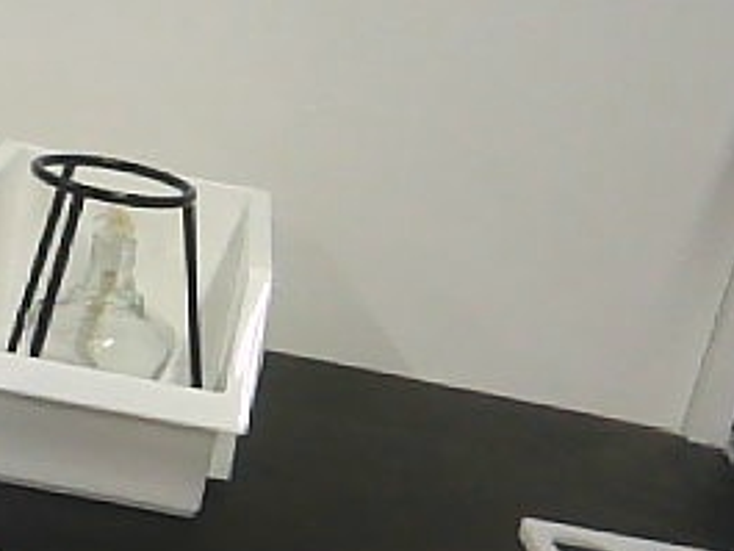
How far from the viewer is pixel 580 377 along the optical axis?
87.9 centimetres

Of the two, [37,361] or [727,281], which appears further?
[727,281]

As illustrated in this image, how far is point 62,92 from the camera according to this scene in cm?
81.5

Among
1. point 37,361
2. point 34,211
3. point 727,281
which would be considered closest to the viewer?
point 37,361

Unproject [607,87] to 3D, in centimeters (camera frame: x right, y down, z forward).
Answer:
(13.9, -10.9, 83.5)

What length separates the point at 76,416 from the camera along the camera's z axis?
57.5cm

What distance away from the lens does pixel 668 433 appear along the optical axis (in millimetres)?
876

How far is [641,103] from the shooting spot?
83.9 cm

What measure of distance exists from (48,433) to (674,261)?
1.429 ft

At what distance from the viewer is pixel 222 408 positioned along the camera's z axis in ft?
1.861

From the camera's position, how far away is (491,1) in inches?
32.23

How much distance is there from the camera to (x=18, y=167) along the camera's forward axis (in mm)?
729

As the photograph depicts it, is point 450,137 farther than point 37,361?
Yes

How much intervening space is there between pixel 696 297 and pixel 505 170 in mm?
143

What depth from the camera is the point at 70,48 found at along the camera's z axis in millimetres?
809

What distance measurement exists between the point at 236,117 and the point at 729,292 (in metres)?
0.316

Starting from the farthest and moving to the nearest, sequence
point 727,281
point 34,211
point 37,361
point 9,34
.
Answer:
point 727,281
point 9,34
point 34,211
point 37,361

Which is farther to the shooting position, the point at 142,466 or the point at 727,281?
the point at 727,281

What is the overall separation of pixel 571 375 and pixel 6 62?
39.7 centimetres

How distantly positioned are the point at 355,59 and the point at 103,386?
1.078ft

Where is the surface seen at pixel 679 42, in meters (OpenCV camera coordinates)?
(0.178, -0.133, 0.831)

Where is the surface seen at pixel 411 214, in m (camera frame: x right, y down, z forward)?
(0.026, -0.037, 0.847)

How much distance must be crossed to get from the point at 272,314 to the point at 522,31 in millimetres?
224
